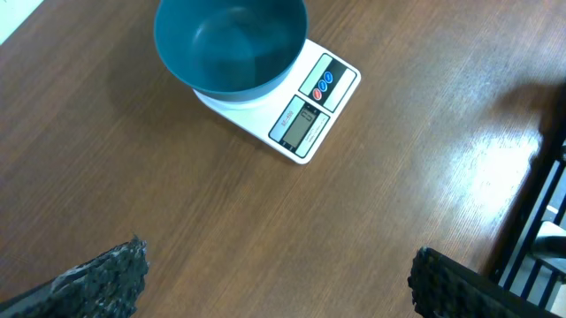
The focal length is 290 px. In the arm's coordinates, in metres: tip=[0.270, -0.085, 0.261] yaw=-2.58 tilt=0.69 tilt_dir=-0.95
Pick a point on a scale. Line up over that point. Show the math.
Scale: at (315, 111)
Where the gripper would land: (293, 236)
Error right in the image ≈ 0.029 m
Error up in the image ≈ 0.159 m
Image right, in the arm's axes = (cos(yaw), sin(yaw)) = (cos(-2.58), sin(-2.58)) = (-0.846, -0.533)
Image up, in the arm's axes = (-sin(yaw), cos(yaw)) = (0.533, -0.846)
Move = error right × image right + error up × image up = 0.029 × (-0.846, -0.533) + 0.159 × (0.533, -0.846) = (0.060, -0.150) m
Target = tip + move = (0.270, -0.085) + (0.060, -0.150) = (0.330, -0.235) m
Distance to move = √(0.060² + (-0.150)²) = 0.162 m
Lined up to begin with (within 0.02 m)? 0.162 ≥ 0.02, so no
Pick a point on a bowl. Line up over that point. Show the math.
Bowl: at (229, 44)
Where the gripper would land: (293, 236)
Error right in the image ≈ -0.082 m
Error up in the image ≈ 0.244 m
Image right, in the arm's axes = (cos(yaw), sin(yaw)) = (cos(-2.58), sin(-2.58)) = (-0.846, -0.533)
Image up, in the arm's axes = (-sin(yaw), cos(yaw)) = (0.533, -0.846)
Move = error right × image right + error up × image up = -0.082 × (-0.846, -0.533) + 0.244 × (0.533, -0.846) = (0.199, -0.163) m
Target = tip + move = (0.270, -0.085) + (0.199, -0.163) = (0.469, -0.248) m
Distance to move = √(0.199² + (-0.163)²) = 0.257 m
Lined up to begin with (within 0.02 m)? 0.257 ≥ 0.02, so no
